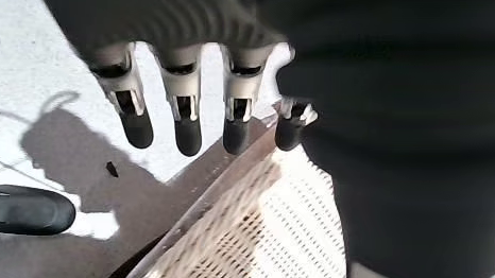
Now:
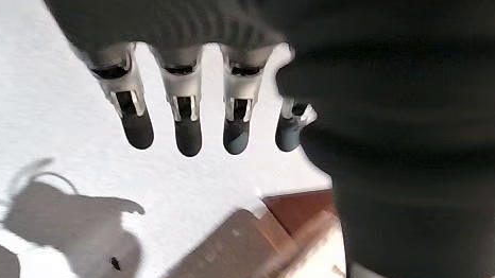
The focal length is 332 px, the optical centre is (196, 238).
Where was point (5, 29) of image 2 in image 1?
out of view
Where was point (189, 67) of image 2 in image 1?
on the gripper
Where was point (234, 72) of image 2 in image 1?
on the gripper
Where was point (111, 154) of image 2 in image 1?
hidden
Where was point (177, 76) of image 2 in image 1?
on the gripper
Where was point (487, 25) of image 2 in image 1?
on the gripper
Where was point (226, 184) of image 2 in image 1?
hidden
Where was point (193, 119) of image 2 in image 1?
on the gripper
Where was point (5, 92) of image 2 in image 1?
out of view
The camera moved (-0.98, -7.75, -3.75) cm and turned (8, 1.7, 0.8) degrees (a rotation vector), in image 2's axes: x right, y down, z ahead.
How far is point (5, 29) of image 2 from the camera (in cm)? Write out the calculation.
Same point in image 1: out of view, so can't triangulate
Depth by eye ≈ 53.0 cm
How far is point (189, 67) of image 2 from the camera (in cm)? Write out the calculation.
Same point in image 1: it moves with the camera, so can't triangulate
Depth by eye ≈ 13.8 cm
